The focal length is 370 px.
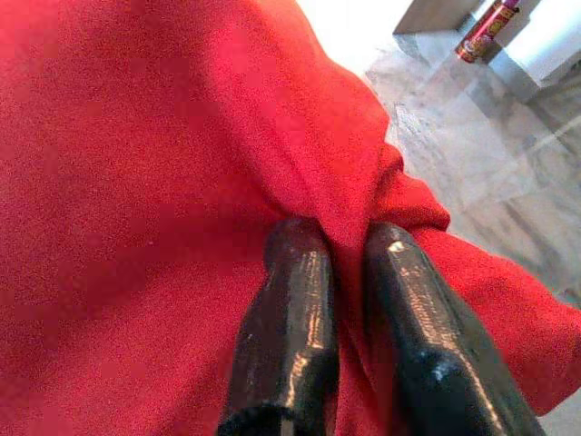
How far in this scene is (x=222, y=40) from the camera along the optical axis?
8.6 cm

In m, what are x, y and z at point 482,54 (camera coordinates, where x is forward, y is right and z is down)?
(1.225, 0.650, -0.542)

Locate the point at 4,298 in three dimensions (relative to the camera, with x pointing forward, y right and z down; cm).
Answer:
(8.2, -6.4, 1.9)

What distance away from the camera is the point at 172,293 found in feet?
0.307

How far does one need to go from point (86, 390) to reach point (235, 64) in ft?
0.275

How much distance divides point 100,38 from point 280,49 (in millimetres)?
43

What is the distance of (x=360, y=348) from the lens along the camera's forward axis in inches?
3.07

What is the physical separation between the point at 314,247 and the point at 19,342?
0.072m

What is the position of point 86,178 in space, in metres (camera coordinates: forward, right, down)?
(0.087, -0.049, -0.008)

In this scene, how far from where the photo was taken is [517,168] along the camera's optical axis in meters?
1.061

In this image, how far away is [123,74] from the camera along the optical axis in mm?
87

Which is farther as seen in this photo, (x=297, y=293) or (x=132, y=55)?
(x=132, y=55)

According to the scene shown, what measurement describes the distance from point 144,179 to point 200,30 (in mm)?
38

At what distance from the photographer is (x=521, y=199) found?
1010 millimetres

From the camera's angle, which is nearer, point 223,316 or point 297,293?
point 297,293

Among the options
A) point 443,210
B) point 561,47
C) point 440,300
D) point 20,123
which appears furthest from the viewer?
point 561,47

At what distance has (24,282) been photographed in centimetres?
8.3

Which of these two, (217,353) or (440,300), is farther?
(217,353)

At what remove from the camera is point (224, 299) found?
0.094 meters

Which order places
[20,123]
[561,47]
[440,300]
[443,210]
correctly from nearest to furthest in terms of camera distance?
[440,300]
[20,123]
[443,210]
[561,47]

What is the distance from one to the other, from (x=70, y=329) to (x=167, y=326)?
22 mm

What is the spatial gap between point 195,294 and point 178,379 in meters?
0.020

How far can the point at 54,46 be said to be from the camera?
8.5 cm
